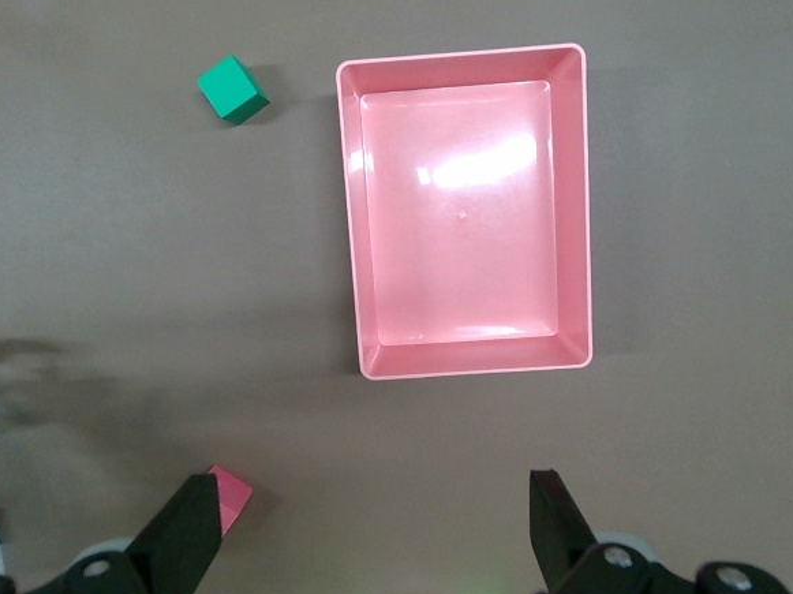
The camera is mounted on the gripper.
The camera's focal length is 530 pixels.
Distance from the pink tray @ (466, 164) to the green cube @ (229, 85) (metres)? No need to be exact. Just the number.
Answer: 0.27
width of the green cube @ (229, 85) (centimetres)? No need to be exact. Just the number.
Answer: 5
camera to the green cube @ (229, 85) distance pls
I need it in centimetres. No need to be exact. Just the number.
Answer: 56
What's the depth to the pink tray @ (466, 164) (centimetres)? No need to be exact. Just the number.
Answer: 61
